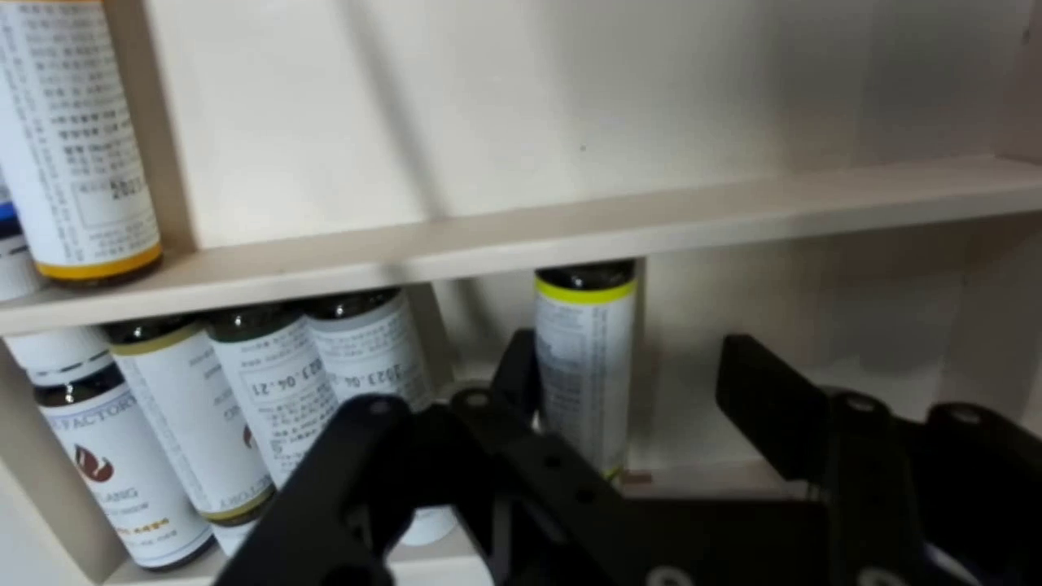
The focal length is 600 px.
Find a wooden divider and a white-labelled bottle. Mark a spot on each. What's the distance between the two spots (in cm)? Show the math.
Wooden divider: pixel (521, 231), depth ≈ 12.6 cm
White-labelled bottle: pixel (585, 358), depth ≈ 13.2 cm
Offset across the image ≈ 3.1 cm
Depth offset = 13.2 - 12.6 = 0.6 cm
Distance = √(offset across the image² + depth offset²) = √(3.1² + 0.6²) = 3.2 cm
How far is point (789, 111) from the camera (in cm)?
13.6
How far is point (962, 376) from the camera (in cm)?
16.2
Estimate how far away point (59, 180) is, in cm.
12.1
